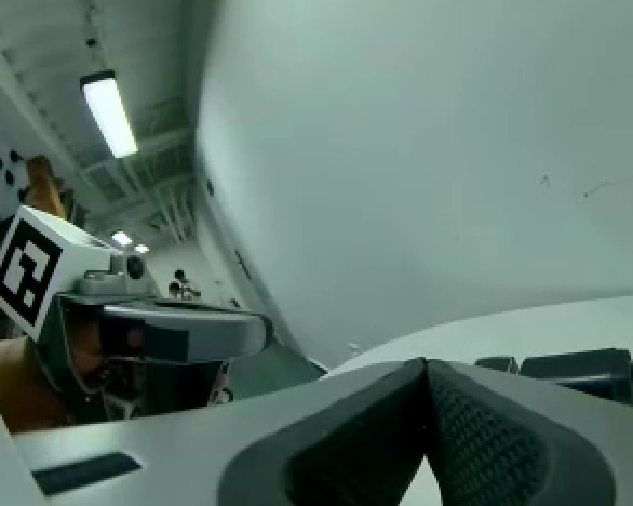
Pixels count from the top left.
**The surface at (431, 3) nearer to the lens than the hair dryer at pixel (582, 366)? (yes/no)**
no

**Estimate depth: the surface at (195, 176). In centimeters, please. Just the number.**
412.8

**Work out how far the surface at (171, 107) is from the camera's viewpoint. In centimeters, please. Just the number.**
297.0

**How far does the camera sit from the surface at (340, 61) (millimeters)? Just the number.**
711

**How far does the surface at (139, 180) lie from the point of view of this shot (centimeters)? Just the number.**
387.4

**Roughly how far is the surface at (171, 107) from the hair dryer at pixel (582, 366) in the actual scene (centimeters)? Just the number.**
349.9

